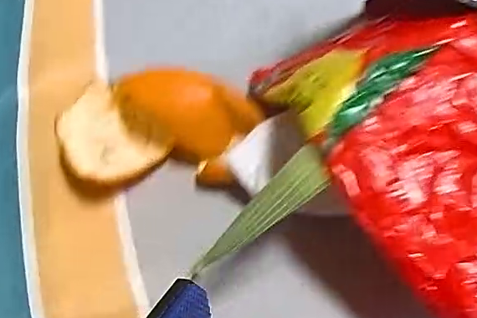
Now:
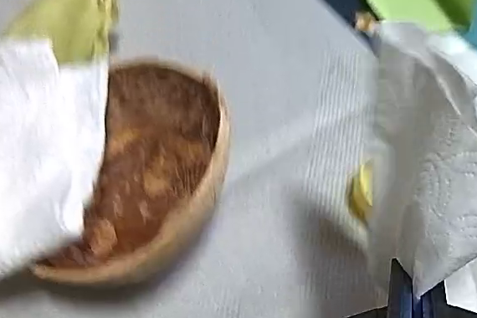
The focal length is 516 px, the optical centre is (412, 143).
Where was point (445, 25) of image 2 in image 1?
out of view
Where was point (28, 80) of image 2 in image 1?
hidden
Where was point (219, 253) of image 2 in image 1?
out of view
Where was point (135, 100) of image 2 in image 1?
out of view
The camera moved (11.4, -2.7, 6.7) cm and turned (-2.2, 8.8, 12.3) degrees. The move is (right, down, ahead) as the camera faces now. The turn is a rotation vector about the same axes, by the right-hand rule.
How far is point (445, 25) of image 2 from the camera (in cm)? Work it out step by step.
In image 1: out of view, so can't triangulate
Depth ≈ 28.2 cm
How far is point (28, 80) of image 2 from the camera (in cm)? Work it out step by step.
In image 1: hidden, so can't triangulate
Depth ≈ 15.9 cm
